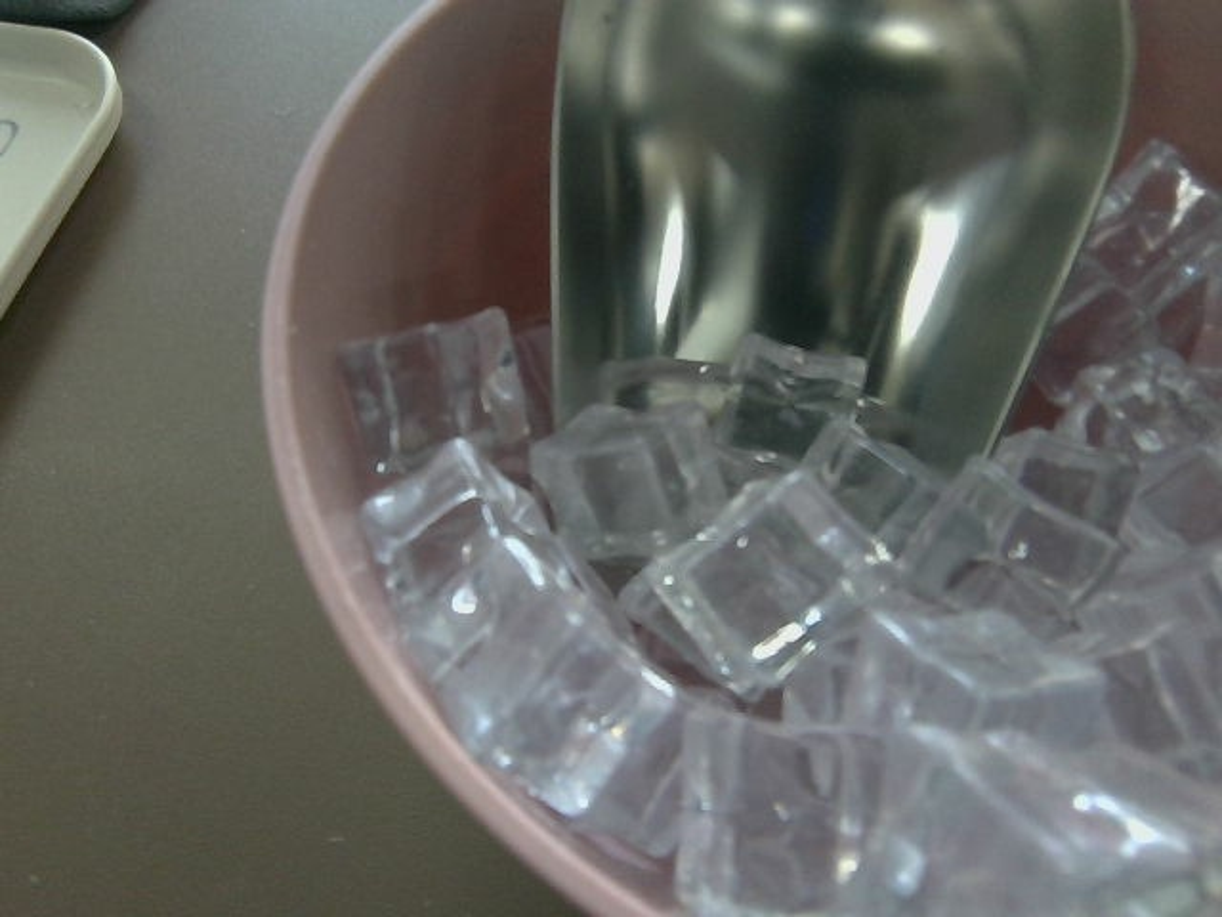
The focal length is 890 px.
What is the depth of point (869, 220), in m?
0.164
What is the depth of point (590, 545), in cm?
14.5
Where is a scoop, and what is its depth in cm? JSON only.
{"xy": [837, 176], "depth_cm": 16.5}
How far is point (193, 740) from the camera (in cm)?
19.5
